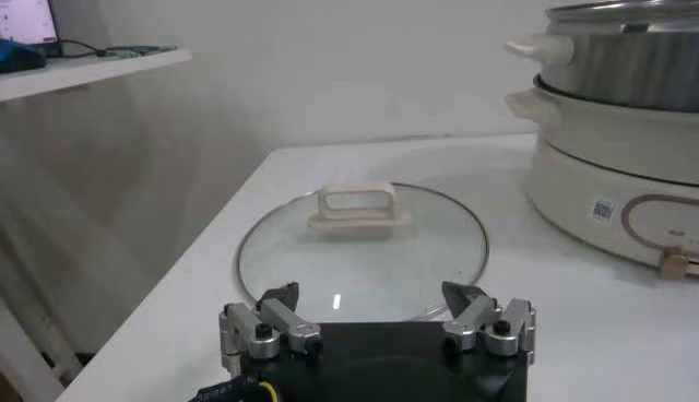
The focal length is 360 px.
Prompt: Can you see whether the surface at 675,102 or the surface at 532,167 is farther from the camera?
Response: The surface at 532,167

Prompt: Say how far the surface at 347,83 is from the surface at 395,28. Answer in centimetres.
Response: 12.8 centimetres

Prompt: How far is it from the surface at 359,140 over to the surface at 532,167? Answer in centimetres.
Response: 36.9 centimetres

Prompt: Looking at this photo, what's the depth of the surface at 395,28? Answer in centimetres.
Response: 63.2 centimetres

